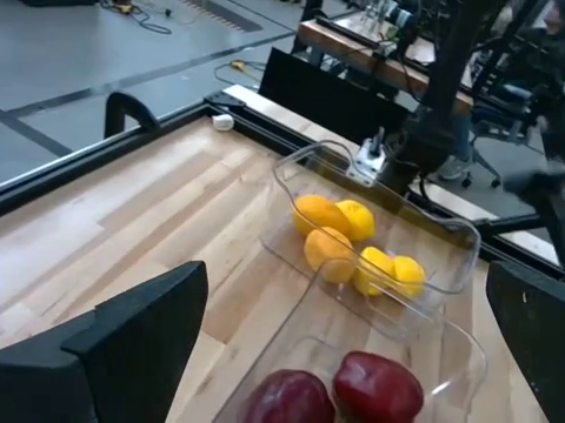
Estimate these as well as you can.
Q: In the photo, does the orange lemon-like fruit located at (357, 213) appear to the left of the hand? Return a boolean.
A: false
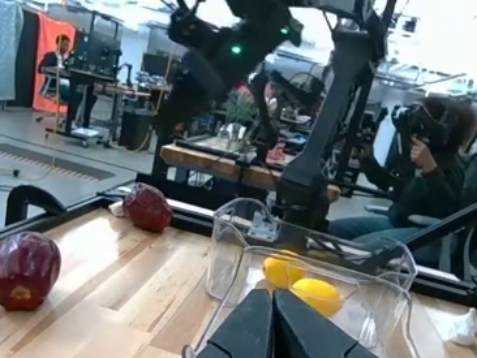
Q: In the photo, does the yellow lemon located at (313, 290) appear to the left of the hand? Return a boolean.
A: false
